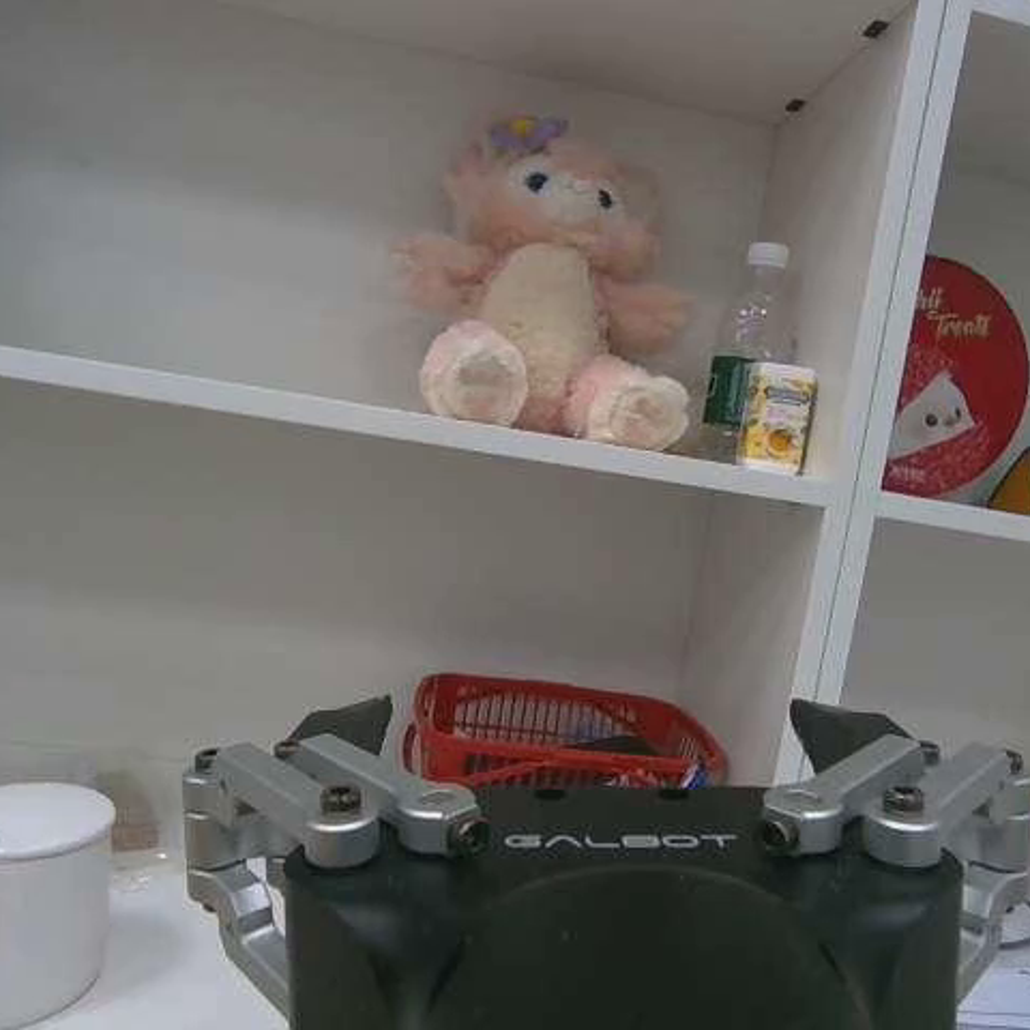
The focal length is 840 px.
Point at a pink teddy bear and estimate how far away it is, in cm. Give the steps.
Pixel: (541, 290)
Edge pixels: (408, 284), (657, 284)
Apparent size = 657 − 408 = 249 px
Real size ≈ 20.2 cm
Depth = focal length × real size / apparent size = 840 × 20.2 / 249 = 68.1 cm
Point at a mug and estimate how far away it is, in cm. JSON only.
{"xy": [9, 904], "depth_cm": 41.5}
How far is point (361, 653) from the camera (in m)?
0.78
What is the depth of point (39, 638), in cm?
74.4
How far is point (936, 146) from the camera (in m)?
0.56
